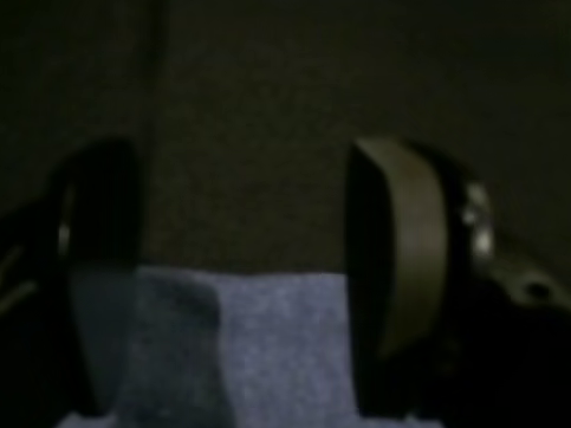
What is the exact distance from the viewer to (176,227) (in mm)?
190

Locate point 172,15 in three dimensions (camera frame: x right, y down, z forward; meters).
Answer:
(-0.043, -0.074, 0.242)

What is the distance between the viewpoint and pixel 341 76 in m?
0.251

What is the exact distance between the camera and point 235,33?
247 mm

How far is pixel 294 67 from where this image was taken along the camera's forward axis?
0.805 ft

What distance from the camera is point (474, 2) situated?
302 millimetres

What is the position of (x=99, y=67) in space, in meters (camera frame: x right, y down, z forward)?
(-0.063, -0.049, 0.217)

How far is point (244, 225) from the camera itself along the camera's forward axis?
0.199 metres

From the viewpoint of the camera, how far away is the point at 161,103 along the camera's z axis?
0.216 meters

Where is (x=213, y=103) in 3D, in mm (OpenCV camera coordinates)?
(-25, -38, 223)

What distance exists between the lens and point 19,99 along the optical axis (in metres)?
0.199

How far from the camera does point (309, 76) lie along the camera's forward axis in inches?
9.65
